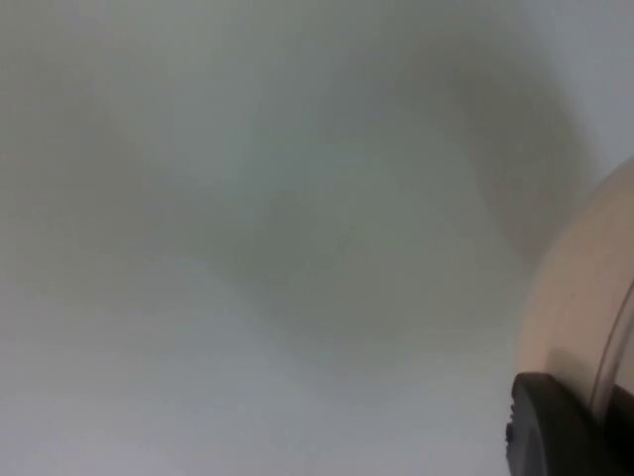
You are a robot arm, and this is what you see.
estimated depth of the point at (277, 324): 24.5 cm.
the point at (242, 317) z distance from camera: 24.2 cm.
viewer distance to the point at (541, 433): 11.9 cm.
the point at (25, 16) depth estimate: 21.9 cm.
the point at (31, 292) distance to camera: 23.1 cm.
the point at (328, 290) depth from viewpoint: 24.5 cm.
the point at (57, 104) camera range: 22.4 cm.
